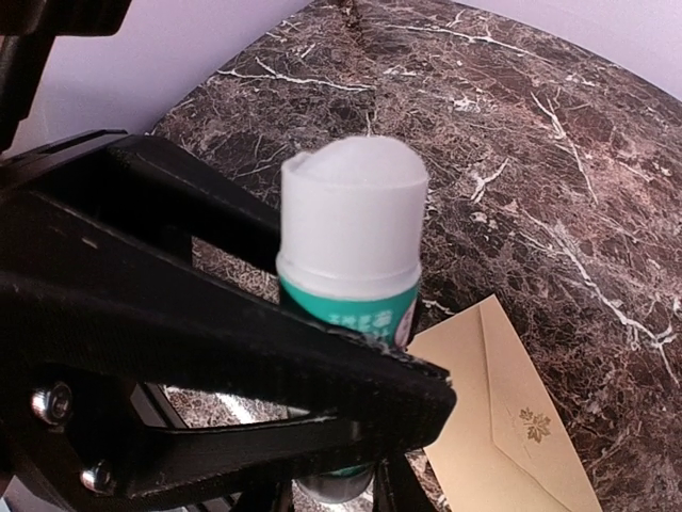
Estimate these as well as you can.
> Which way would a fan aimed from the small white cap near (354, 196) at the envelope near (503, 456) push the air, left or right as seen by the camera?
[A] right
[B] left
A
> To shift a digital zoom from framing the envelope near (503, 456) to framing the small white cap near (354, 196), which horizontal direction must the view pan in the image, left or right?
[A] right
[B] left
B
> With equal real widths, which would appear narrower in the image: the small white cap near (354, 196) or the envelope near (503, 456)?
[A] the small white cap
[B] the envelope
B
> For the envelope near (503, 456) and the small white cap near (354, 196) to be equally far from the camera by moving only the small white cap near (354, 196), should the small white cap near (354, 196) go toward the camera or away from the camera?
[A] toward the camera
[B] away from the camera
B
> If the photo were a map with north at the top, would the small white cap near (354, 196) be north of the envelope near (503, 456)?
[A] yes
[B] no
A
